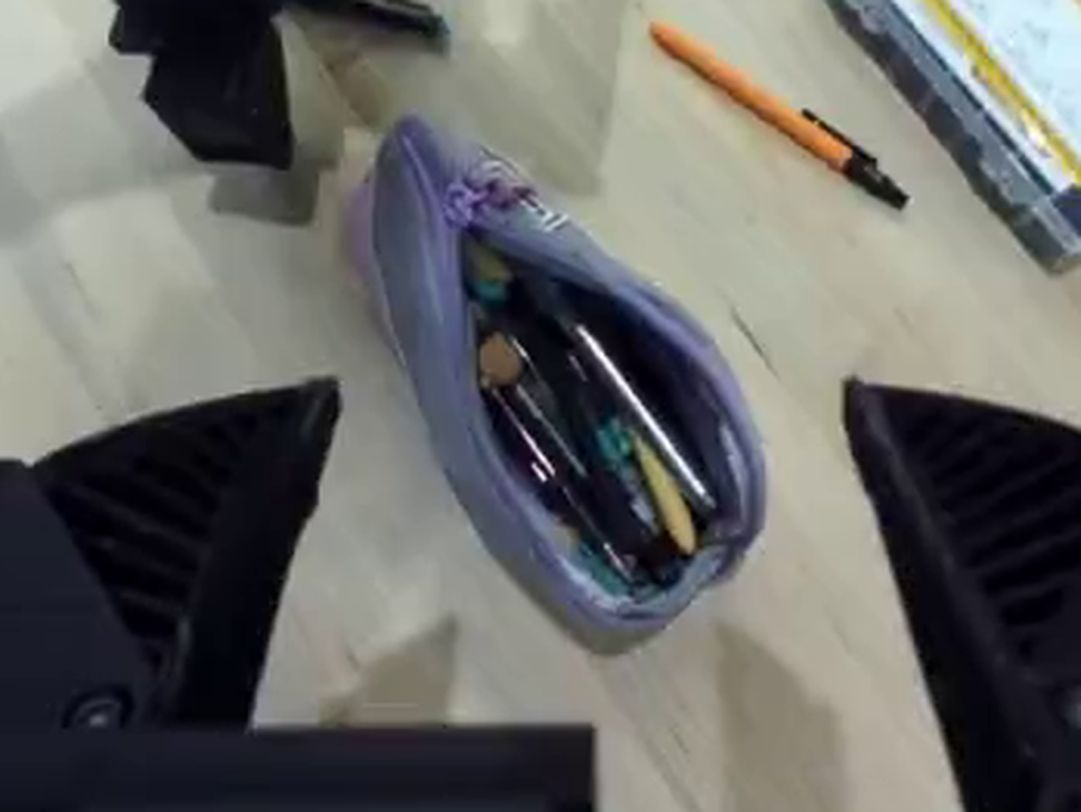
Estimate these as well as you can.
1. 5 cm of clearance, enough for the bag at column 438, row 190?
no
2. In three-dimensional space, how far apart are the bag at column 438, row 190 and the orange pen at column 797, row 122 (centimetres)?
It's about 20.0 cm.
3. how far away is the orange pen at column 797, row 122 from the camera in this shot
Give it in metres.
Close to 0.527 m.
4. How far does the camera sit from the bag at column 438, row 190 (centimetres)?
40.5 cm from the camera.
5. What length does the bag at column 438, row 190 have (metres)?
About 0.205 m.
